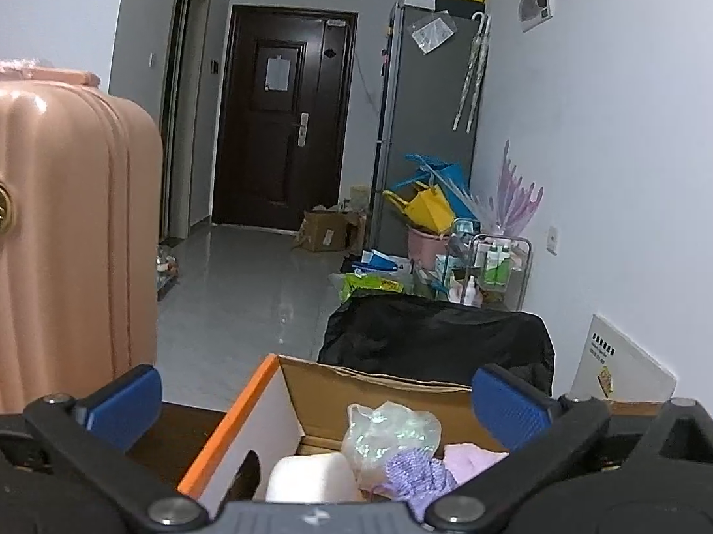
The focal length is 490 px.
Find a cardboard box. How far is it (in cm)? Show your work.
Location: (322, 232)
Edge pixels: (300, 229), (347, 233)
Size in the image = sqrt((347 - 300)**2 + (233 - 229)**2) = 47 px
Real size ~ 39.4 cm
Distance = focal length * real size / size in the image = 490 * 39.4 / 47 = 410.8 cm
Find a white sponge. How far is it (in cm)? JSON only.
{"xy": [315, 479], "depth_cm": 22.2}
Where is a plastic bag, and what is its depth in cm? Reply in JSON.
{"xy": [387, 429], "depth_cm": 28.2}
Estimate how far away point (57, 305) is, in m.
0.21
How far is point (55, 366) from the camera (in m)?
0.22
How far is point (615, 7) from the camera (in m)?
1.14
